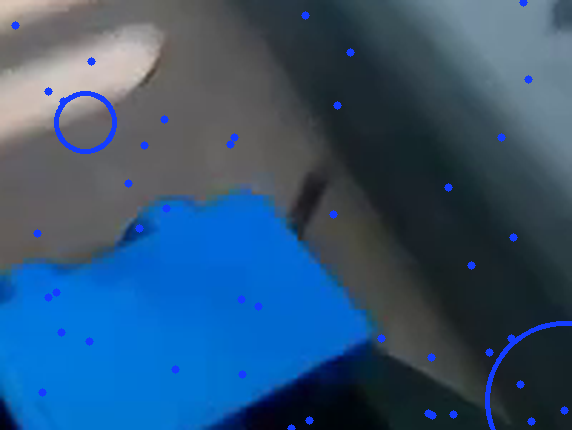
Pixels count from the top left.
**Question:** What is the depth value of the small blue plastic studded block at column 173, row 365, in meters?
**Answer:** ~0.080m.

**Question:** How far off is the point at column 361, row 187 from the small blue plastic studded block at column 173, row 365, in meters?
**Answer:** ~0.164m.

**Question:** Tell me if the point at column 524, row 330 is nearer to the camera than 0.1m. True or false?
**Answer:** False.

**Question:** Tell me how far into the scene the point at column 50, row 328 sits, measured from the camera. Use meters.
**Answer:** ~0.080m.

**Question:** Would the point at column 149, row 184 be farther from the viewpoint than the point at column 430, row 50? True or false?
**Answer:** True.

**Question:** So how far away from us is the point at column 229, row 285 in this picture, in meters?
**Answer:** ~0.086m.

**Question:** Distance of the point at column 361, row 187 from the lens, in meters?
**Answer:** ~0.241m.

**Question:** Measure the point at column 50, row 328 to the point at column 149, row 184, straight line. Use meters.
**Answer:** ~0.151m.

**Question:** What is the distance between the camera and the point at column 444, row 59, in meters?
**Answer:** ~0.181m.

